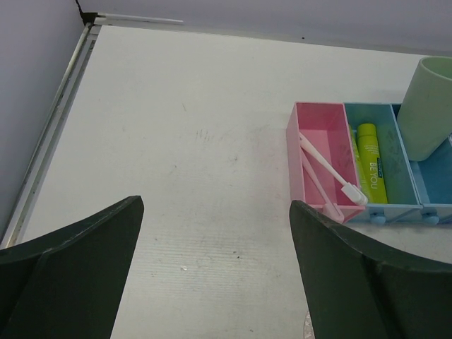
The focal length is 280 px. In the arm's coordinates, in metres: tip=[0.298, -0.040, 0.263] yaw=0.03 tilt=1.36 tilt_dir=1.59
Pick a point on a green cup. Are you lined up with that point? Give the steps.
Green cup: at (424, 118)
Where the gripper would land if lowered vertically: (210, 270)
Gap right in the picture ≈ 0.273 m
Gap up in the picture ≈ 0.180 m
Picture right, in the arm's axes = (cos(yaw), sin(yaw)) = (cos(0.03), sin(0.03)) = (1.000, 0.030)
Picture up, in the arm's axes = (-sin(yaw), cos(yaw)) = (-0.030, 1.000)
Move = gap right × picture right + gap up × picture up = 0.273 × (1.000, 0.030) + 0.180 × (-0.030, 1.000) = (0.268, 0.188) m
Target = tip + move = (0.298, -0.040) + (0.268, 0.188) = (0.566, 0.148) m
Length of the move = √(0.268² + 0.188²) = 0.327 m
Lined up (within 0.02 m)? 0.327 ≥ 0.02, so no
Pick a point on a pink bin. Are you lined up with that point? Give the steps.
Pink bin: at (322, 121)
Where the gripper would land if lowered vertically: (210, 270)
Gap right in the picture ≈ 0.171 m
Gap up in the picture ≈ 0.227 m
Picture right, in the arm's axes = (cos(yaw), sin(yaw)) = (cos(0.03), sin(0.03)) = (1.000, 0.030)
Picture up, in the arm's axes = (-sin(yaw), cos(yaw)) = (-0.030, 1.000)
Move = gap right × picture right + gap up × picture up = 0.171 × (1.000, 0.030) + 0.227 × (-0.030, 1.000) = (0.164, 0.232) m
Target = tip + move = (0.298, -0.040) + (0.164, 0.232) = (0.462, 0.192) m
Length of the move = √(0.164² + 0.232²) = 0.284 m
Lined up (within 0.02 m)? 0.284 ≥ 0.02, so no
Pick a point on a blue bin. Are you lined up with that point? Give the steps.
Blue bin: at (404, 201)
Where the gripper would land if lowered vertically: (210, 270)
Gap right in the picture ≈ 0.258 m
Gap up in the picture ≈ 0.086 m
Picture right, in the arm's axes = (cos(yaw), sin(yaw)) = (cos(0.03), sin(0.03)) = (1.000, 0.030)
Picture up, in the arm's axes = (-sin(yaw), cos(yaw)) = (-0.030, 1.000)
Move = gap right × picture right + gap up × picture up = 0.258 × (1.000, 0.030) + 0.086 × (-0.030, 1.000) = (0.255, 0.094) m
Target = tip + move = (0.298, -0.040) + (0.255, 0.094) = (0.553, 0.054) m
Length of the move = √(0.255² + 0.094²) = 0.272 m
Lined up (within 0.02 m)? 0.272 ≥ 0.02, so no
